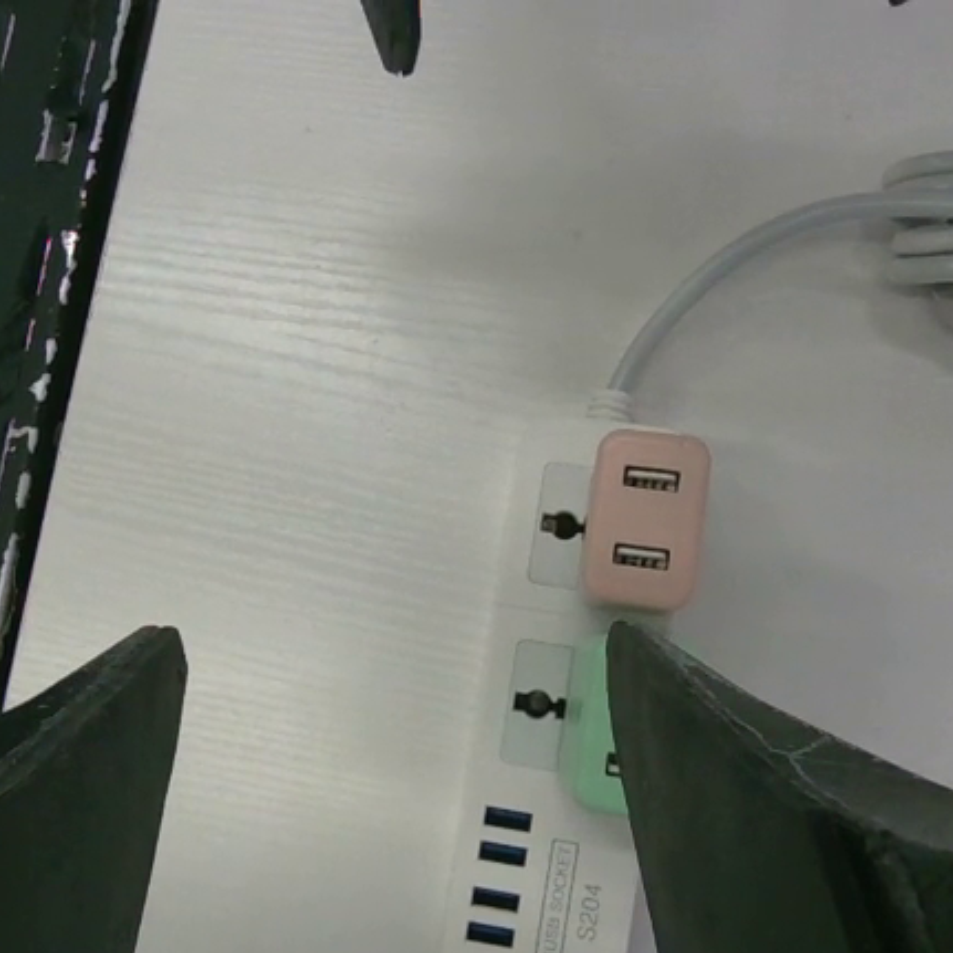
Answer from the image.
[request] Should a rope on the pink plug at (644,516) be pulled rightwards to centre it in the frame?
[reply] No
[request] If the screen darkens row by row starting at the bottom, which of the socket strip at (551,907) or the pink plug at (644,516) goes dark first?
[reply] The socket strip
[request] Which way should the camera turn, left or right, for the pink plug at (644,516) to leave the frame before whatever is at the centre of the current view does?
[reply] Left
